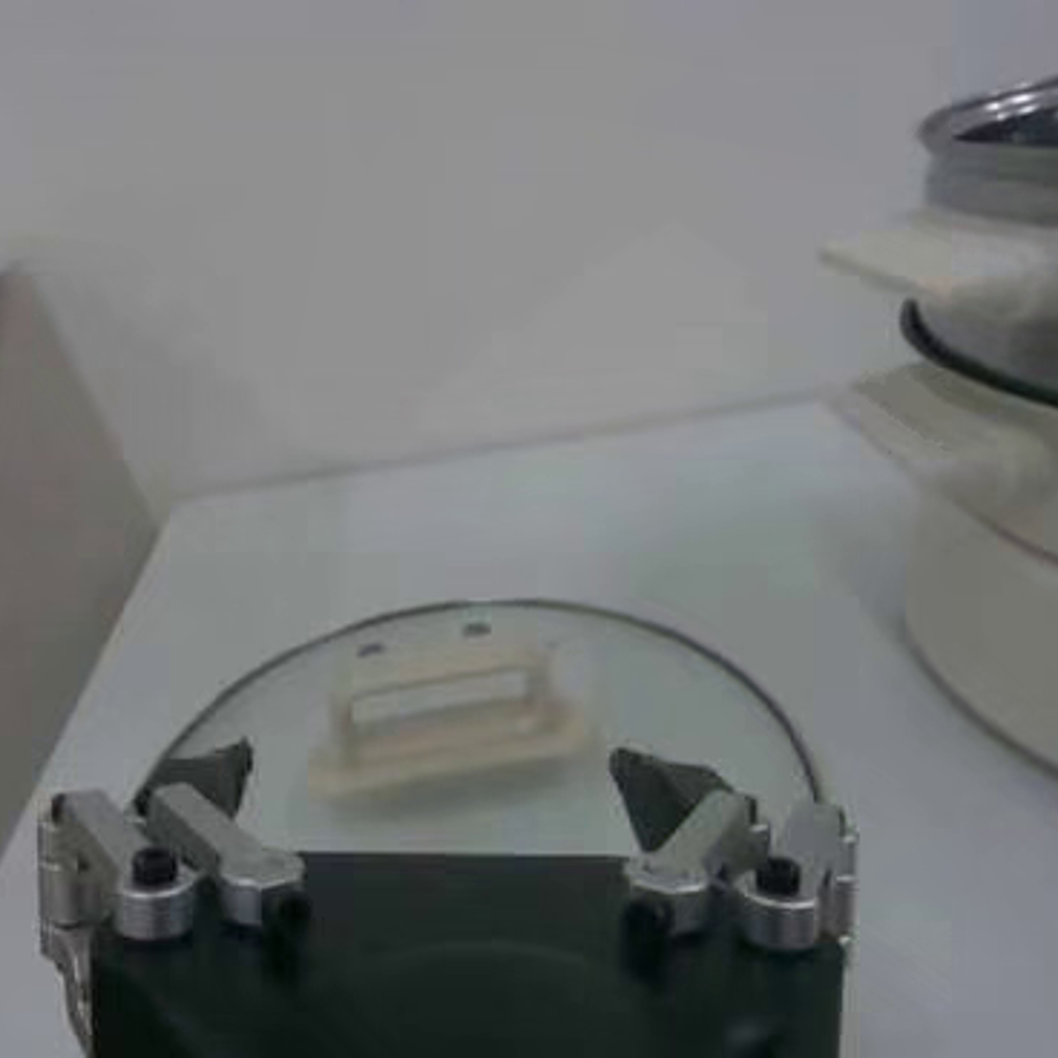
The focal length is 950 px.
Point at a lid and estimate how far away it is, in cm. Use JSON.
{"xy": [435, 725], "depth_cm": 37.0}
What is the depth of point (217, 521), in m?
0.671
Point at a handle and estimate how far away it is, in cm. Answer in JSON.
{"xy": [1016, 274], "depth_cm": 26.8}
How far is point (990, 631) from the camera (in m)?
0.353
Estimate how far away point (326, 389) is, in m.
0.691
